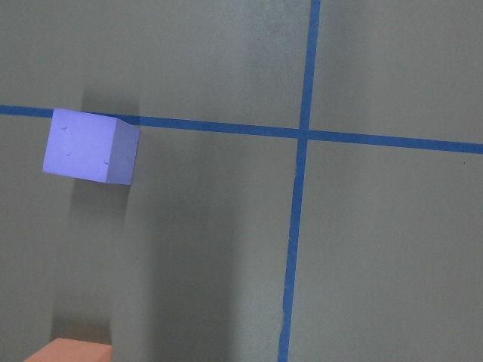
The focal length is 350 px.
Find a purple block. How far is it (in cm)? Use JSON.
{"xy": [88, 147], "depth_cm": 31.8}
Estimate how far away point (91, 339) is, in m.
0.370
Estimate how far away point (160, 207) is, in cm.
37.3
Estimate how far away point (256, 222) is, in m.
0.366
